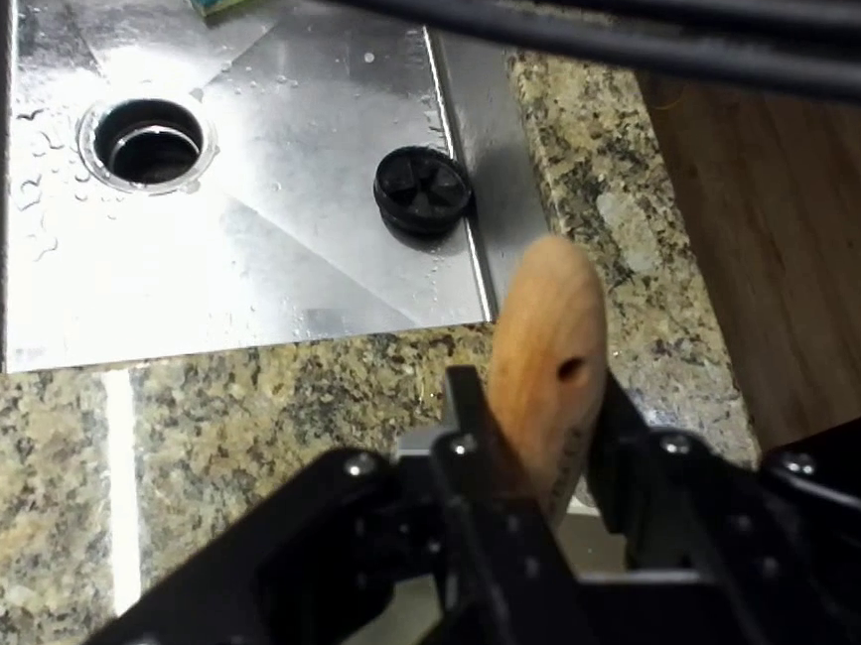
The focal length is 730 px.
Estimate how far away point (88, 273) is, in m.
0.584
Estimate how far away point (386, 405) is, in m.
0.417
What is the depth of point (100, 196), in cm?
61.0
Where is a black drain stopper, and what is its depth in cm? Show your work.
Position in the image: (421, 178)
Edge pixels: (374, 181), (471, 202)
Apparent size = √((471 − 374)² + (202 − 181)²) = 99 px
Real size ≈ 8.6 cm
Depth = focal length × real size / apparent size = 730 × 8.6 / 99 = 63.4 cm
